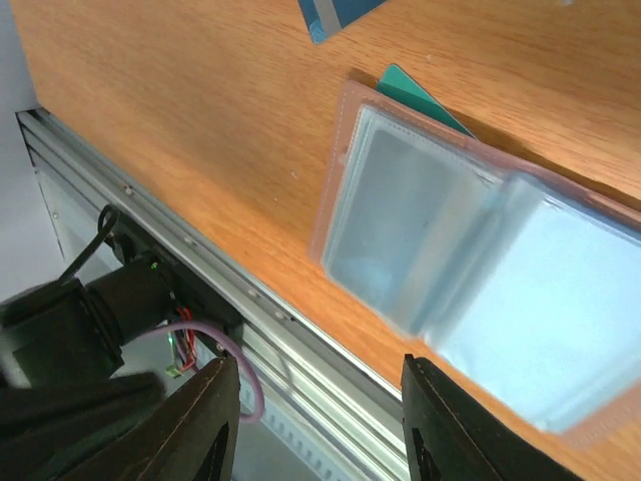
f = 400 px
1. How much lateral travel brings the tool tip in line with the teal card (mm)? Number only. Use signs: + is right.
30
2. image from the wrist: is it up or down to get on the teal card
up
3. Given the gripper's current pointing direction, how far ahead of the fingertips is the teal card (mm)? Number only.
95
